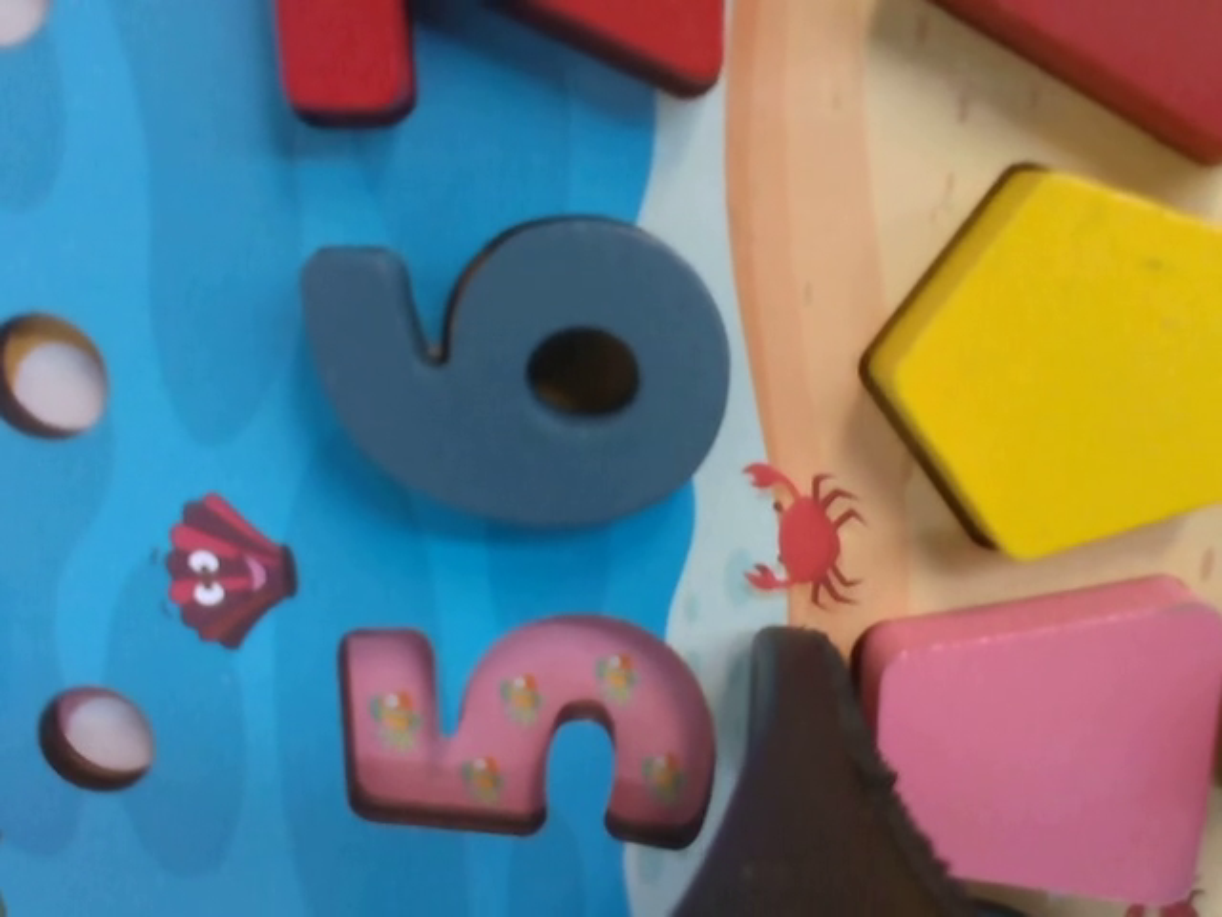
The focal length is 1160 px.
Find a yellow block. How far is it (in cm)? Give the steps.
Position in the image: (1051, 363)
Endpoints: (1042, 172), (1042, 554)
Span in pixels = 554 - 172 = 382 px
Real span ≈ 3.5 cm
Depth = focal length · real span / span in pixels = 1160 · 3.5 / 382 = 10.6 cm
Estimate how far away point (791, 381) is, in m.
0.115
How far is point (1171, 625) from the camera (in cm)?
11.5
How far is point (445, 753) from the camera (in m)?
0.130
